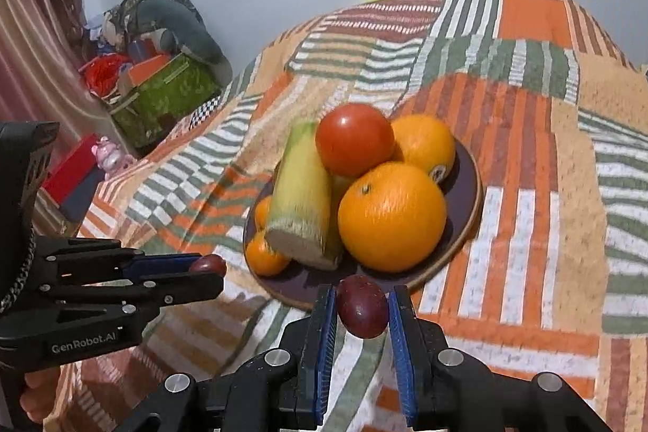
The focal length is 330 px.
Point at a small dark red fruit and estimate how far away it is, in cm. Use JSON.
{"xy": [361, 301], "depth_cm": 11.5}
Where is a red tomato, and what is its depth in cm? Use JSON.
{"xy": [355, 137], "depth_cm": 18.9}
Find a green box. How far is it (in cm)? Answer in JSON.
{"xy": [182, 85], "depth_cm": 130.9}
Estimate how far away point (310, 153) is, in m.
0.211
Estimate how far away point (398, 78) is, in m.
0.396
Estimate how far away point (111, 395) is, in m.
0.180
